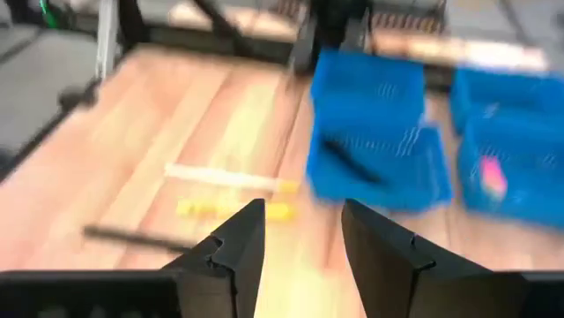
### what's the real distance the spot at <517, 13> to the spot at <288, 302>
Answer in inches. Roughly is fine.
Approximately 132in.

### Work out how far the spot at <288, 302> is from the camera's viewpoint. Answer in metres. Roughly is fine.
0.28m.

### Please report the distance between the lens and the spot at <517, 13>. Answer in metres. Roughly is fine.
Close to 2.49m.

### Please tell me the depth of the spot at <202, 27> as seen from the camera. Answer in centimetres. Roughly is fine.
Roughly 56cm.

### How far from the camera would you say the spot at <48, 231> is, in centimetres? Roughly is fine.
Roughly 32cm from the viewpoint.

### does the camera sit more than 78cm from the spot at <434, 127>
no

